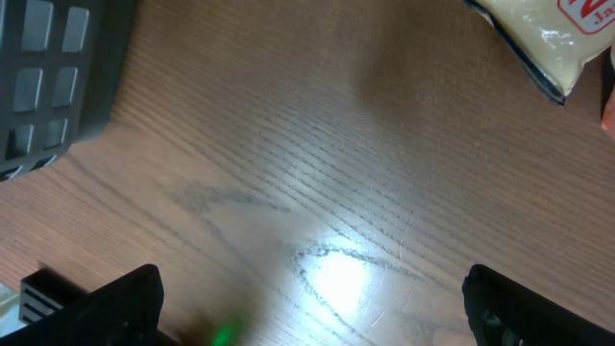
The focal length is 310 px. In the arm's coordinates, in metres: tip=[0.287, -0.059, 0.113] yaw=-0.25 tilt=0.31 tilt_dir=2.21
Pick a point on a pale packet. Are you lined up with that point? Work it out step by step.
Pale packet: at (538, 38)
Where the gripper would land: (352, 176)
Gap right in the picture: about 0.081 m
Gap up in the picture: about 0.079 m
Picture right, in the arm's axes = (cos(yaw), sin(yaw)) = (cos(-0.25), sin(-0.25)) = (0.969, -0.247)
Picture up, in the arm's axes = (-sin(yaw), cos(yaw)) = (0.247, 0.969)
Move = gap right * picture right + gap up * picture up = 0.081 * (0.969, -0.247) + 0.079 * (0.247, 0.969) = (0.098, 0.057) m
Goal = tip + move = (0.287, -0.059) + (0.098, 0.057) = (0.385, -0.002) m
Distance to move = sqrt(0.098^2 + 0.057^2) = 0.113 m
Lined up (within 0.02 m)? 0.113 >= 0.02, so no
